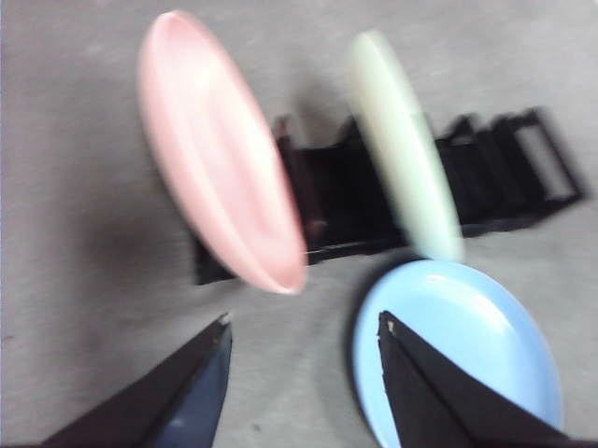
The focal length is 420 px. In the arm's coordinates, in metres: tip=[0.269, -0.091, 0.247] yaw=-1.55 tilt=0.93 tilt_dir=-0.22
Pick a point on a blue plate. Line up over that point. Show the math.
Blue plate: at (458, 346)
Where the gripper would land: (213, 416)
Error right in the picture ~ 0.221 m
Error up in the picture ~ 0.067 m
Picture right, in the arm's axes = (cos(yaw), sin(yaw)) = (cos(-1.55), sin(-1.55)) = (0.021, -1.000)
Picture up, in the arm's axes = (-sin(yaw), cos(yaw)) = (1.000, 0.021)
Move = error right * picture right + error up * picture up = 0.221 * (0.021, -1.000) + 0.067 * (1.000, 0.021) = (0.072, -0.220) m
New position = tip + move = (0.269, -0.091) + (0.072, -0.220) = (0.341, -0.311) m
Distance to move = sqrt(0.072**2 + (-0.220)**2) = 0.231 m
Lined up to begin with (within 0.02 m)? 0.231 >= 0.02, so no
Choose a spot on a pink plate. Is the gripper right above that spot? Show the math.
Pink plate: at (220, 150)
Where the gripper would land: (213, 416)
Error right in the picture ~ -0.025 m
Error up in the picture ~ 0.158 m
Picture right, in the arm's axes = (cos(yaw), sin(yaw)) = (cos(-1.55), sin(-1.55)) = (0.021, -1.000)
Picture up, in the arm's axes = (-sin(yaw), cos(yaw)) = (1.000, 0.021)
Move = error right * picture right + error up * picture up = -0.025 * (0.021, -1.000) + 0.158 * (1.000, 0.021) = (0.157, 0.028) m
New position = tip + move = (0.269, -0.091) + (0.157, 0.028) = (0.426, -0.063) m
Distance to move = sqrt(0.157**2 + 0.028**2) = 0.159 m
Lined up (within 0.02 m)? 0.159 >= 0.02, so no
